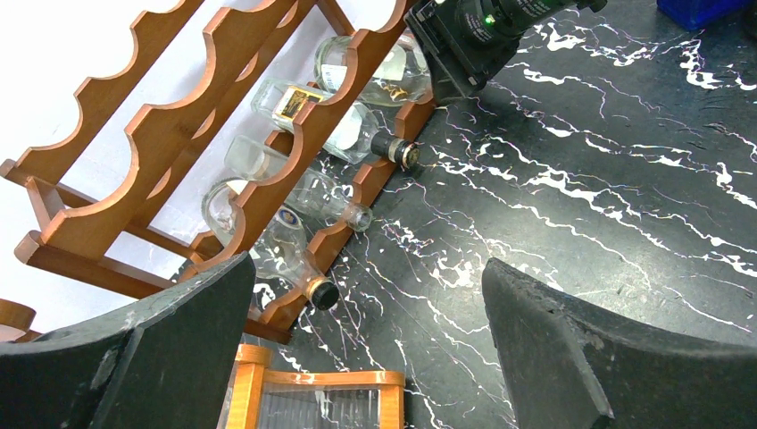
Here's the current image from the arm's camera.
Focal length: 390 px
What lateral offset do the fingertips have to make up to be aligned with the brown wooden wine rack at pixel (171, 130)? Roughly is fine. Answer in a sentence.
The horizontal offset in the image from the tool tip to the brown wooden wine rack at pixel (171, 130) is 0.15 m to the left.
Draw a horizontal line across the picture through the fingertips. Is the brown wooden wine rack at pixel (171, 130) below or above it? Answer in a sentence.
In the picture, the brown wooden wine rack at pixel (171, 130) is above the fingertips.
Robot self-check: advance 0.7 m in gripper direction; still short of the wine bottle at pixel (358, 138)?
No
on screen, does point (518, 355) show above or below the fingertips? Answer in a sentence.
In the image, point (518, 355) is below the fingertips.
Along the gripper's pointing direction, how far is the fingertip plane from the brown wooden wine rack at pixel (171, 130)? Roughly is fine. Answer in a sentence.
Depth-wise, along the approach, the brown wooden wine rack at pixel (171, 130) lies in front of the fingers by 0.15 m.
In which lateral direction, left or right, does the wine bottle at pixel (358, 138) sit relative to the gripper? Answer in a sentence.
In this image, the wine bottle at pixel (358, 138) sits on the gripper's left.
